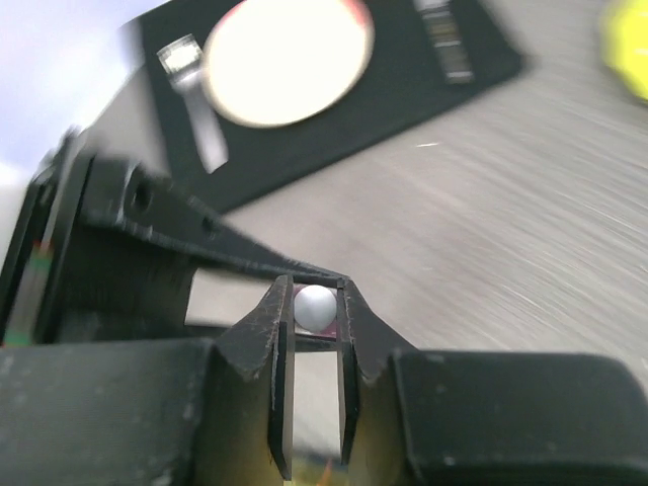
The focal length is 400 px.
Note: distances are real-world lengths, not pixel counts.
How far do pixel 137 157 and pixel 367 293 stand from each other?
361mm

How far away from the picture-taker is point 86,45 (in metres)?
0.566

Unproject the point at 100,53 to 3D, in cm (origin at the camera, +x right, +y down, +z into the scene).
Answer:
(-33.7, -28.4, 58.7)

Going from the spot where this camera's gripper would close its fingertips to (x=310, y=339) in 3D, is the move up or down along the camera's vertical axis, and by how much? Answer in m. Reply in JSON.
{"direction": "down", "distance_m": 0.024}

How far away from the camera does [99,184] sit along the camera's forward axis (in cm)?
11.2

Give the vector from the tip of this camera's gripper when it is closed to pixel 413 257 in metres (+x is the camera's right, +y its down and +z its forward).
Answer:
(0.099, -0.002, 0.283)

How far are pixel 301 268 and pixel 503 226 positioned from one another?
12.53 inches

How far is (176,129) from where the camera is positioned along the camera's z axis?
1.727ft

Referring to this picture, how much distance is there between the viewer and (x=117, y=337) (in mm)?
115

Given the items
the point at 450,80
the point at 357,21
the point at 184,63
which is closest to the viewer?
the point at 450,80

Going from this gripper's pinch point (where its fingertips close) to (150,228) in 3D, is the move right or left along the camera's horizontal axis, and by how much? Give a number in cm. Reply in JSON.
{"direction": "left", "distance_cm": 5.3}

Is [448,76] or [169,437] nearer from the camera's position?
[169,437]

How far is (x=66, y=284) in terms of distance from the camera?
0.113m

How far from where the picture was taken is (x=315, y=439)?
409 millimetres

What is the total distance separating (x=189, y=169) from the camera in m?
0.505

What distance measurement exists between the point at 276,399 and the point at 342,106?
451mm

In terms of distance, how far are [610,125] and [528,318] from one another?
0.752 ft

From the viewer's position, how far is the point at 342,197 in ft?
1.522

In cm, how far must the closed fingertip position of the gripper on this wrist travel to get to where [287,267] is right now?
2.7

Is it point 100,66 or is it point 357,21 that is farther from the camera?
point 100,66

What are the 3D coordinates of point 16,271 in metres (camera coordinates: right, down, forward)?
(-0.084, 0.008, 0.107)

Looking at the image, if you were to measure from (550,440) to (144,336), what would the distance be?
4.80 inches

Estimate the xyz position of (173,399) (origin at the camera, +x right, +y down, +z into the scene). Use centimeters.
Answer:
(-1.3, 1.4, 3.5)

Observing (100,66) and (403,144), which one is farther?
(100,66)

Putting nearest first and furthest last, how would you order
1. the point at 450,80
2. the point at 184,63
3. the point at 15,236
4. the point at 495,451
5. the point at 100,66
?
the point at 495,451, the point at 15,236, the point at 450,80, the point at 184,63, the point at 100,66

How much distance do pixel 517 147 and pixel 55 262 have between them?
0.451 m

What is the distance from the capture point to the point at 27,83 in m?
0.534
